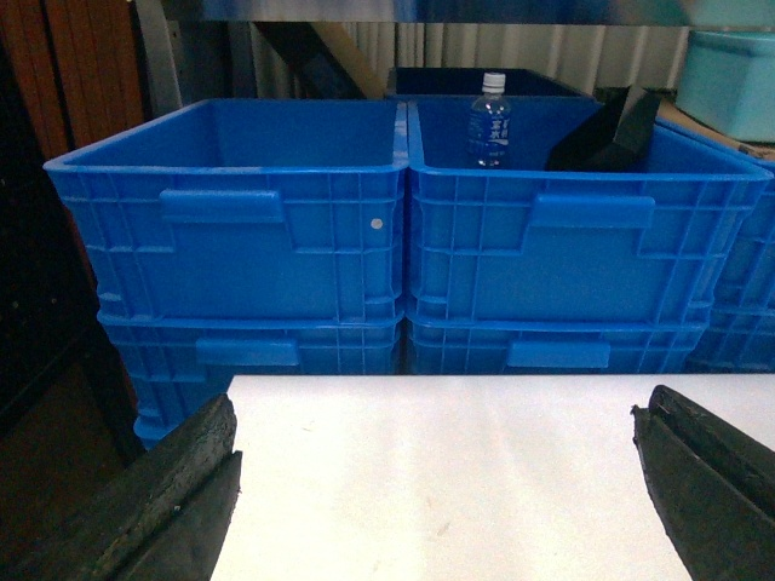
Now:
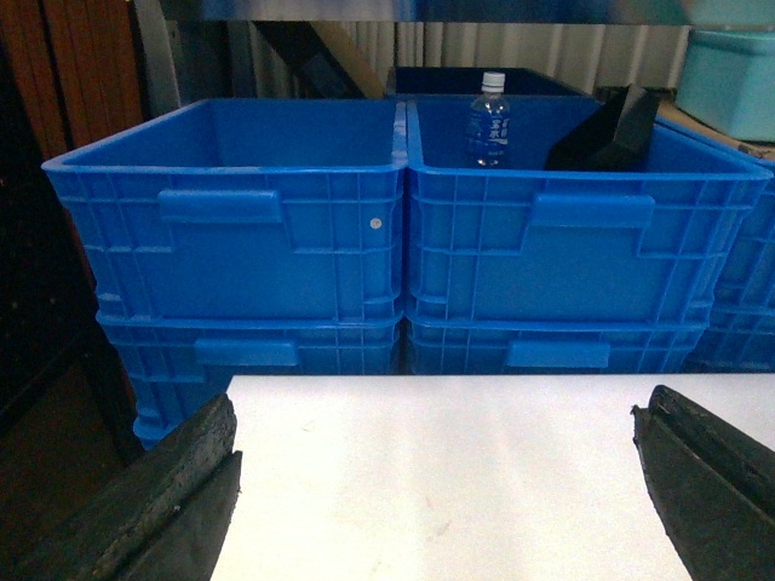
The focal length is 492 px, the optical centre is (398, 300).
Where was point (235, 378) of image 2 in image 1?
[236, 378]
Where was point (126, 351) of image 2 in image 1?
[126, 351]
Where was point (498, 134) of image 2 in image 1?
[498, 135]
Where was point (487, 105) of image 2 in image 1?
[487, 106]
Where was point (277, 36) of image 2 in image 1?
[278, 37]
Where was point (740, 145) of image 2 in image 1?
[740, 146]
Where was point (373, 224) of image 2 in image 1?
[374, 224]
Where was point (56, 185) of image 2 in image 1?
[57, 185]
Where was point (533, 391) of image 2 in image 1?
[533, 391]
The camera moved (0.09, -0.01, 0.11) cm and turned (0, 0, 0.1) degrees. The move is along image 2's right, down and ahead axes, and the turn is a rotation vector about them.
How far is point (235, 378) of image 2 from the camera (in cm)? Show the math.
Match in image 1: (236, 378)
Lens distortion: small
Corrected for the turn = (236, 378) rotated by (0, 0, -0.1) degrees = (236, 378)
Shift in x = 236 - 235 = 1 px, too small to triangulate
Estimated depth: about 49.8 cm
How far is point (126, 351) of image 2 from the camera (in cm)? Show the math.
Match in image 1: (126, 351)
Lens distortion: small
Corrected for the turn = (126, 351) rotated by (0, 0, -0.1) degrees = (126, 351)
Shift in x = 126 - 126 = 0 px, too small to triangulate
Estimated depth: about 51.1 cm
